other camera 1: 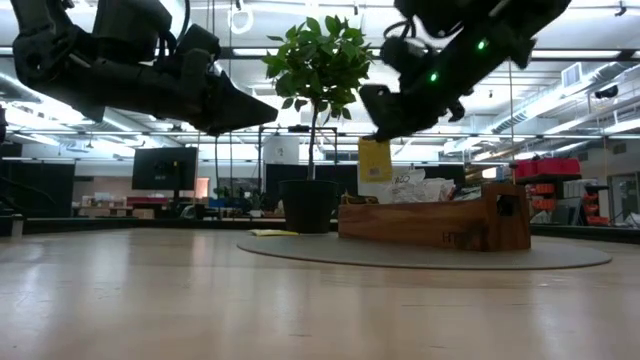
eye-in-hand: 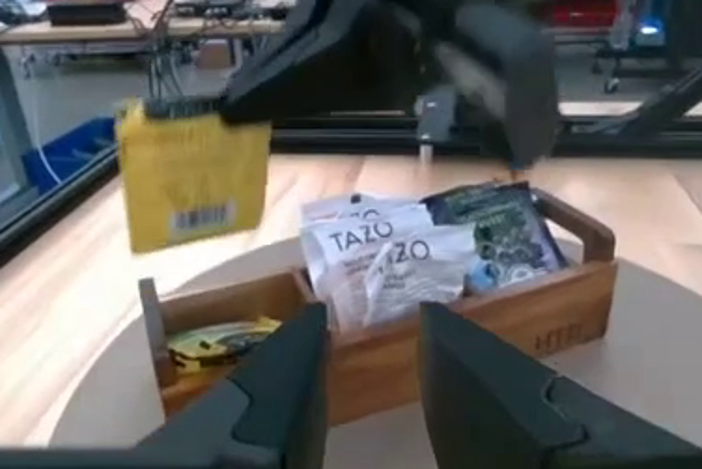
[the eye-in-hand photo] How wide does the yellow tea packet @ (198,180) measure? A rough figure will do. 0.06 m
